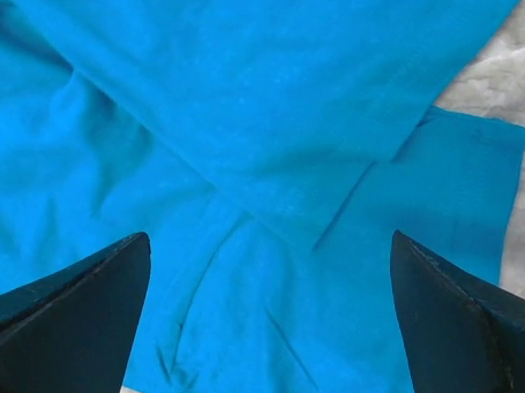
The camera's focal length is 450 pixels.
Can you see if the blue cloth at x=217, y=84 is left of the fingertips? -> yes
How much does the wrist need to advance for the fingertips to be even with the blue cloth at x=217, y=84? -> Approximately 92 mm.
